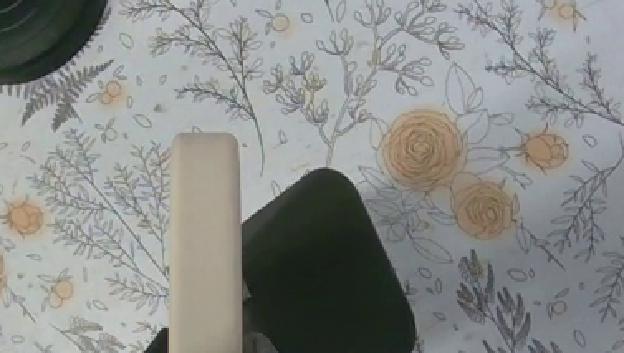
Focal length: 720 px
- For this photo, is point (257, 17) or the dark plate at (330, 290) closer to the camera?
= dark plate at (330, 290)
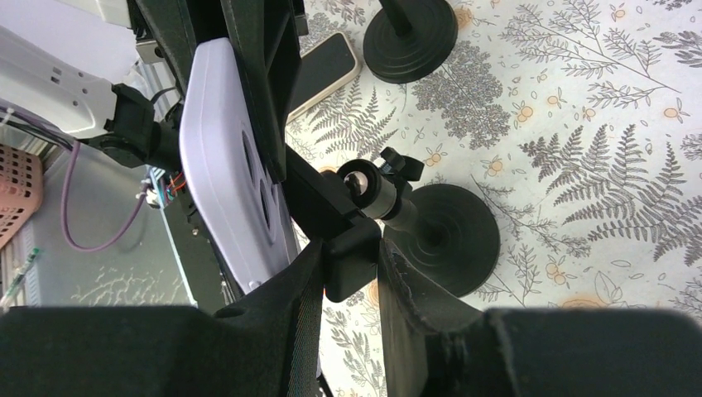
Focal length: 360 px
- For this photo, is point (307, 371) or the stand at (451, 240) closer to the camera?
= point (307, 371)
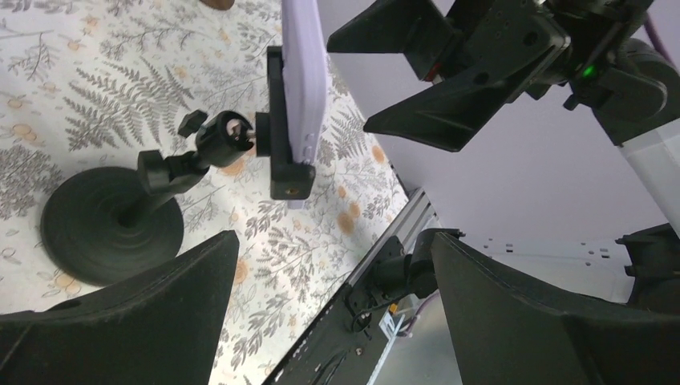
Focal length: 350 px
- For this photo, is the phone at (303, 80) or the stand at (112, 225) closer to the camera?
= phone
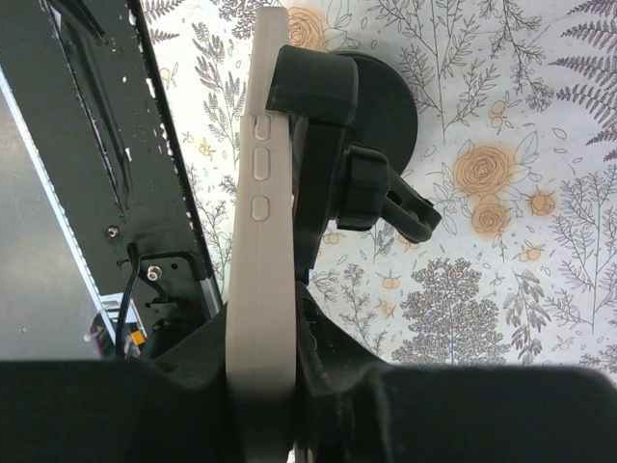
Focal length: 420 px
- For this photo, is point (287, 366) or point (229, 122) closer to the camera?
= point (287, 366)
